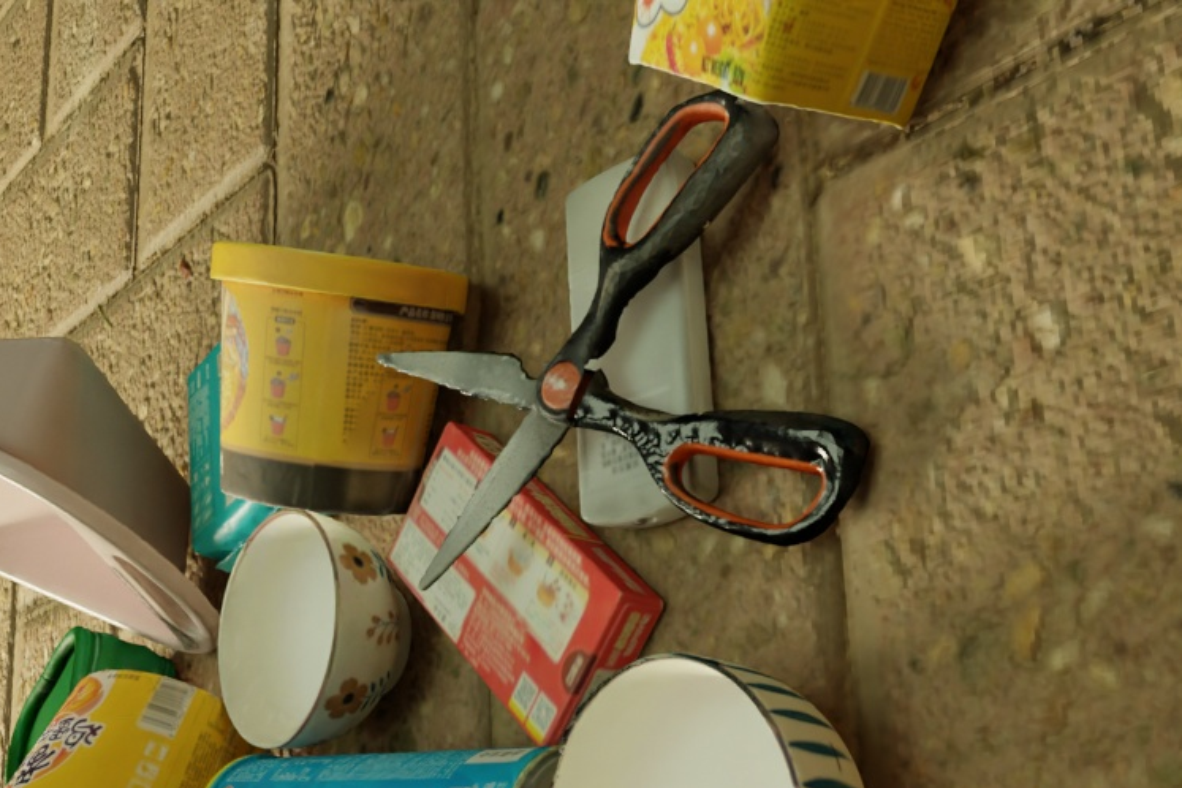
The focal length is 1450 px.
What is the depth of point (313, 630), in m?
0.664
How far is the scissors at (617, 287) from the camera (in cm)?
54.9
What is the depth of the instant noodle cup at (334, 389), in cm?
68.1
